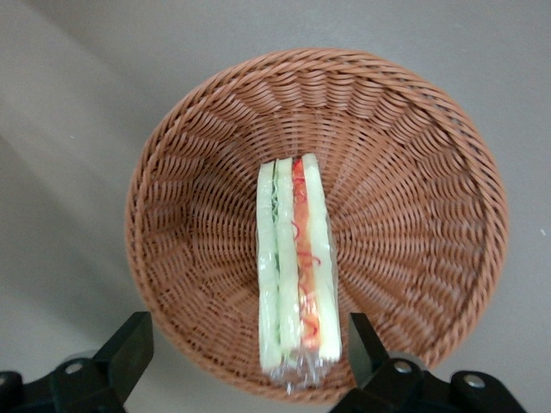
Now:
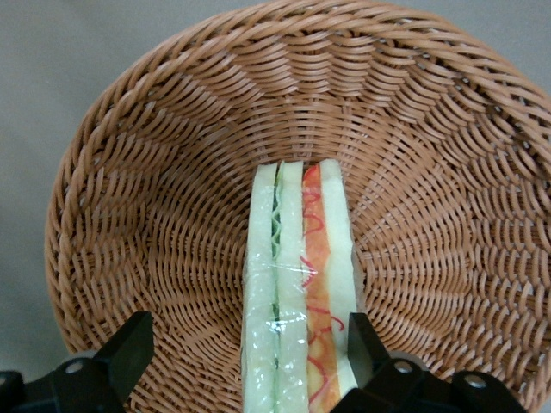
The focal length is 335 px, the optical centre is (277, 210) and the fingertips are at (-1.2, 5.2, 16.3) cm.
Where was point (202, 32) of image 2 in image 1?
[213, 83]
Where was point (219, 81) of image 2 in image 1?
[227, 111]
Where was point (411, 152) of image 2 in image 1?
[369, 139]
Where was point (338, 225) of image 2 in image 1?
[316, 198]
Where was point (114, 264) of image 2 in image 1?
[170, 249]
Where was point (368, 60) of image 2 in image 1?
[324, 83]
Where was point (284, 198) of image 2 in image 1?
[279, 184]
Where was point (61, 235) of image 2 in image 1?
[135, 230]
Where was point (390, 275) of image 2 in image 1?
[368, 231]
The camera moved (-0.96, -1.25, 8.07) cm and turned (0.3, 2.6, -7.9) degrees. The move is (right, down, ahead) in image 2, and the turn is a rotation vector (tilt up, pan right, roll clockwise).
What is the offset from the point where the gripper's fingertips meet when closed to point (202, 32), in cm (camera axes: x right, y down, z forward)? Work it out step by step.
Match in image 1: (213, 83)
Lens distortion: small
With the camera's turn undone = (213, 83) rotated by (-0.3, -2.6, 7.9) degrees = (215, 75)
Disparity in y = 75 − 32 = 43 px
Pixels from centre = 75 − 210 = -135 px
Depth = (focal length × move down − pixels from centre × move ahead) / disparity = (335 × (-1.25) − (-135) × 8.07) / 43 = (-418.75 − (-1089.45)) / 43 = 670.7 / 43 = 15.6 cm
Right of the camera = (x − centre x) × depth / focal length = (202 − 277) × 15.6 / 335 = -3.5 cm
Down from the camera = (y − centre y) × depth / focal length = (32 − 210) × 15.6 / 335 = -8.3 cm
From the fingertips = (right, down, depth) − fingertips = (-3.5, -8.3, 15.6) − (-1.2, 5.2, 16.3) = (-2.3, -13.5, -0.7) cm
Between the fingers? no
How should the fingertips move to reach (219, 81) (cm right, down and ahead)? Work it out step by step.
Match in image 1: (227, 111)
Lens distortion: small
With the camera's turn undone = (227, 111) rotated by (-0.3, -2.6, 7.9) degrees = (226, 105)
Disparity in y = 105 − 81 = 24 px
Pixels from centre = 105 − 210 = -105 px
Depth = (focal length × move down − pixels from centre × move ahead) / disparity = (335 × (-1.25) − (-105) × 8.07) / 24 = (-418.75 − (-847.35)) / 24 = 428.6 / 24 = 17.9 cm
Right of the camera = (x − centre x) × depth / focal length = (219 − 277) × 17.9 / 335 = -3.1 cm
Down from the camera = (y − centre y) × depth / focal length = (81 − 210) × 17.9 / 335 = -6.9 cm
From the fingertips = (right, down, depth) − fingertips = (-3.1, -6.9, 17.9) − (-1.2, 5.2, 16.3) = (-1.9, -12.1, 1.6) cm
Between the fingers? no
